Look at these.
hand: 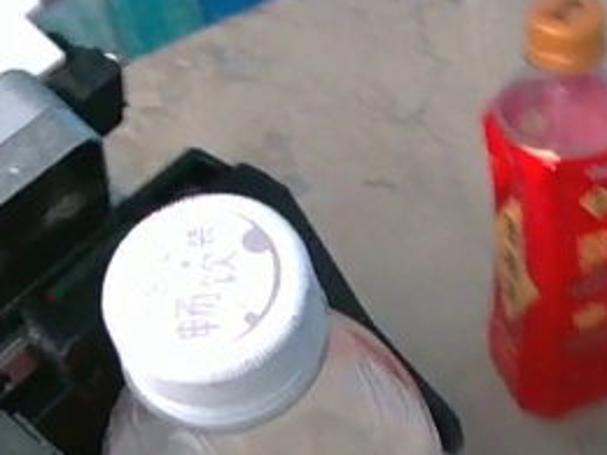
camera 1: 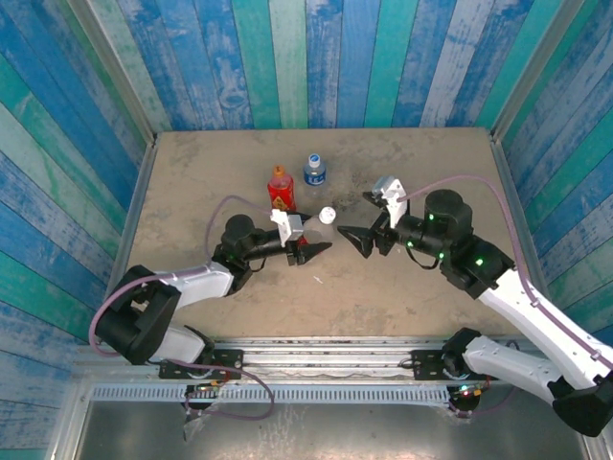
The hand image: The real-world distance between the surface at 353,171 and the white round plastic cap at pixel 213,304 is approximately 48.8 centimetres.
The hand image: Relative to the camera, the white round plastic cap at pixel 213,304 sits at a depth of 12.9 centimetres.
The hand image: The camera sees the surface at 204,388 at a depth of 12.5 centimetres.
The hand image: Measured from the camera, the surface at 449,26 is 71.9 centimetres away.
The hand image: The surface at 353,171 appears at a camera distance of 61.2 centimetres.
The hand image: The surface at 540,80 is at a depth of 33.7 centimetres.
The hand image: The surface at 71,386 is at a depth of 22.5 centimetres.
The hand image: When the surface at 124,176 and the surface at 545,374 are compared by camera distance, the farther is the surface at 124,176.
